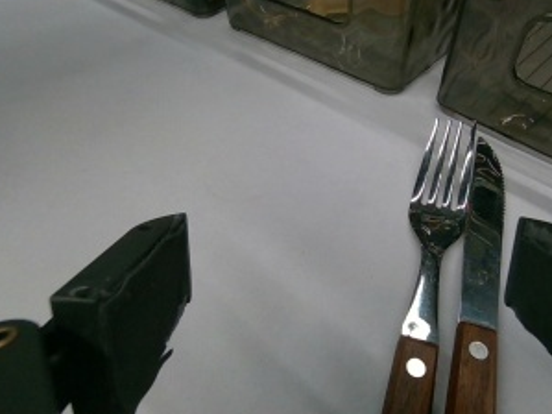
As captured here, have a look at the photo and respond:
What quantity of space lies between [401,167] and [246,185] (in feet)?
0.246

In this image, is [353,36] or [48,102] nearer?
[353,36]

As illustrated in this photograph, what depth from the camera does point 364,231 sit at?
168 mm

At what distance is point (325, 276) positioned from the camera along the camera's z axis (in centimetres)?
15.7

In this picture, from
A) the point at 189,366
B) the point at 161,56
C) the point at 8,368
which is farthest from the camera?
the point at 161,56

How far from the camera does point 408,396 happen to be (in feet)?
0.387

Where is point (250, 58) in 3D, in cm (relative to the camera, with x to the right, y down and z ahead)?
(-1.7, -9.9, 26.9)

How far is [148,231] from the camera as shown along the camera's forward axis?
83 mm

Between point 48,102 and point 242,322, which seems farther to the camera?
point 48,102

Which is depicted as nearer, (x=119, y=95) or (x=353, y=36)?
(x=353, y=36)

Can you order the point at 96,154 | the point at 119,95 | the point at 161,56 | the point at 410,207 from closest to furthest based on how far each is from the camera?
the point at 410,207 → the point at 96,154 → the point at 119,95 → the point at 161,56

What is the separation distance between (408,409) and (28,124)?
248 millimetres

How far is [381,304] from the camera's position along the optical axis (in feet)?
0.480

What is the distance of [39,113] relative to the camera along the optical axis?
251 mm

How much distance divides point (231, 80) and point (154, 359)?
208 mm

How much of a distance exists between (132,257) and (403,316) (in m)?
0.104

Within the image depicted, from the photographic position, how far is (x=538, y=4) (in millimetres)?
150

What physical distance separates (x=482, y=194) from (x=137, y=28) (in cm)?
27.7

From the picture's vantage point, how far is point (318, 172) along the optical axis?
0.194 m

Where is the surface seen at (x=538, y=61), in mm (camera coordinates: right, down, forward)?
(162, -89, 233)

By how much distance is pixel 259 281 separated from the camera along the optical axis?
0.159 metres

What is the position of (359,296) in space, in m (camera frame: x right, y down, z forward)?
(0.031, 0.034, 0.149)
